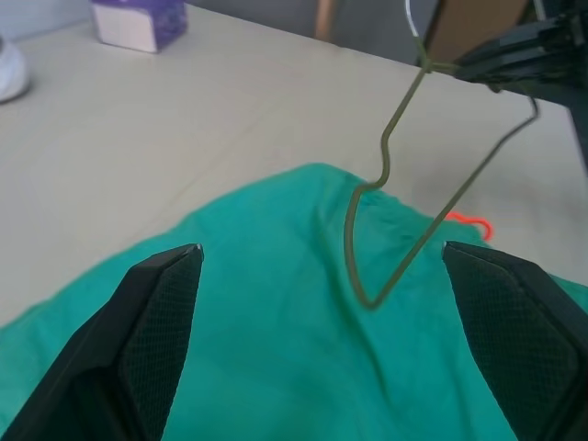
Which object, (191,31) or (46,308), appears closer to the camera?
(46,308)

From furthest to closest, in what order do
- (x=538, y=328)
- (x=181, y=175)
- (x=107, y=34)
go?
(x=107, y=34)
(x=181, y=175)
(x=538, y=328)

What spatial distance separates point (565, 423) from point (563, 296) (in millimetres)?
22

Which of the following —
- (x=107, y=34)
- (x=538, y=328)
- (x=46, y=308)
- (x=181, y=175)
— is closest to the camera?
(x=538, y=328)

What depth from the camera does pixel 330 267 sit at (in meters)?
0.251

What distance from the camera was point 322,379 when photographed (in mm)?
205

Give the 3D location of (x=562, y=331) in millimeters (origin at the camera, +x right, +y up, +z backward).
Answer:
(45, -18, -61)

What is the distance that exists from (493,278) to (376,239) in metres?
0.197

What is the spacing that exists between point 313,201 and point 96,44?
18.29 inches

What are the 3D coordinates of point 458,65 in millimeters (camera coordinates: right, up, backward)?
(111, 106, -242)

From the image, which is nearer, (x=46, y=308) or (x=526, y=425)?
(x=526, y=425)

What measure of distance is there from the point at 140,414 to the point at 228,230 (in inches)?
8.37

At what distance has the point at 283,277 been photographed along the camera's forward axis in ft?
0.801

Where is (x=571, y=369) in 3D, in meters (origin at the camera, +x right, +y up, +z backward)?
(0.046, -0.024, -0.059)

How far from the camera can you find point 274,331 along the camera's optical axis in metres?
0.219

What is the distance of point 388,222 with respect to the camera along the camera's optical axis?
28.6cm

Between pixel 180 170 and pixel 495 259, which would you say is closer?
pixel 495 259

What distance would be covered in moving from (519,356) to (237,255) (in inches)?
8.04

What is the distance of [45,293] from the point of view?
23.4 centimetres

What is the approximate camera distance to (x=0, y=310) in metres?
0.222

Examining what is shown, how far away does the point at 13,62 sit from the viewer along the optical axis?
1.260ft

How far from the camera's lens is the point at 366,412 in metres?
0.199

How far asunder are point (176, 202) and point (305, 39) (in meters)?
0.498
